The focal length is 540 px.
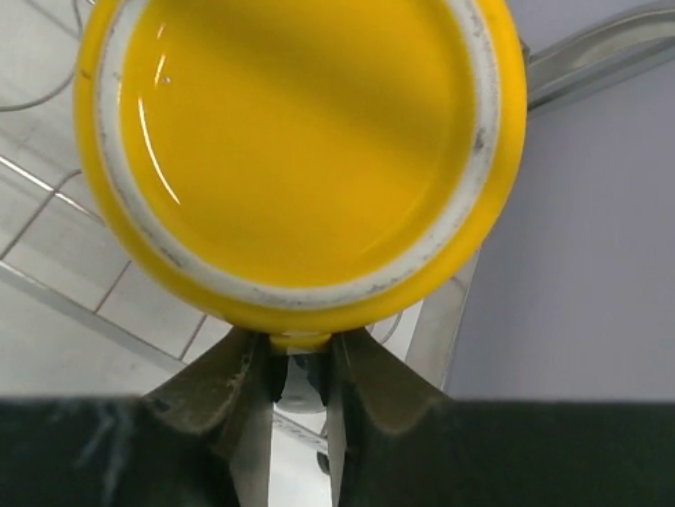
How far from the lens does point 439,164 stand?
92 millimetres

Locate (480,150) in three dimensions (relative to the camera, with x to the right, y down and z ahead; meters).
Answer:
(0.023, -0.017, 0.089)

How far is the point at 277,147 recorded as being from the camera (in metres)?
0.093

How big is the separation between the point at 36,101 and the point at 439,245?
23.0 centimetres

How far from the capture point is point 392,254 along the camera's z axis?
92 millimetres

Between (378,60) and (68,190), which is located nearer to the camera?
(378,60)

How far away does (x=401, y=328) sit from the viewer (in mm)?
337

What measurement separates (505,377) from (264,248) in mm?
319

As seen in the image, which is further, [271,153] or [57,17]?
[57,17]

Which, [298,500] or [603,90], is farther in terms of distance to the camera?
[603,90]

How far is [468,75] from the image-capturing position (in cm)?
8.8

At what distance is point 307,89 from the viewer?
9.2cm

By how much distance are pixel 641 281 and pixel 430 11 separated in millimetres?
297

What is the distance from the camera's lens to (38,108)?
0.796 ft

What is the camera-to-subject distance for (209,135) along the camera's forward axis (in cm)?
9.3

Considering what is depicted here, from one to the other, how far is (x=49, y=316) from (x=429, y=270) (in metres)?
0.200

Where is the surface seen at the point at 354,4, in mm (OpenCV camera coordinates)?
(3, -41, 89)

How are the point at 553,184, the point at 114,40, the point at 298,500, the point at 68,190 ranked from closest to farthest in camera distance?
the point at 114,40 → the point at 68,190 → the point at 298,500 → the point at 553,184

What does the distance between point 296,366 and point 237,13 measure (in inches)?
2.87

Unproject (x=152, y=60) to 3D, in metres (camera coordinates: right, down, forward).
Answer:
(-0.032, -0.033, 0.091)

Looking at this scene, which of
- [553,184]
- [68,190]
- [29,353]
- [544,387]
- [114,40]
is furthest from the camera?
[553,184]

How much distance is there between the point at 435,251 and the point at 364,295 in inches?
0.55

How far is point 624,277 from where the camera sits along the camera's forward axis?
338 mm
